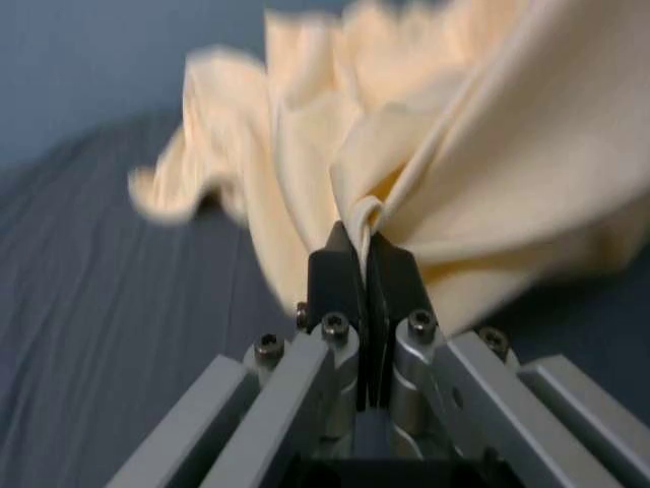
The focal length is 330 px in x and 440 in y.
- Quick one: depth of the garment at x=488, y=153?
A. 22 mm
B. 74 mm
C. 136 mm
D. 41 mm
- C. 136 mm
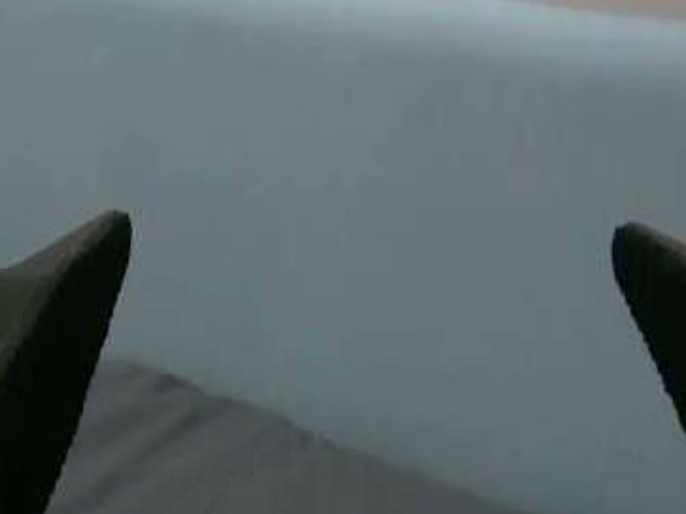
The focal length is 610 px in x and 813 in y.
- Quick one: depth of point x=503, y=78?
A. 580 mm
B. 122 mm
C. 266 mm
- A. 580 mm
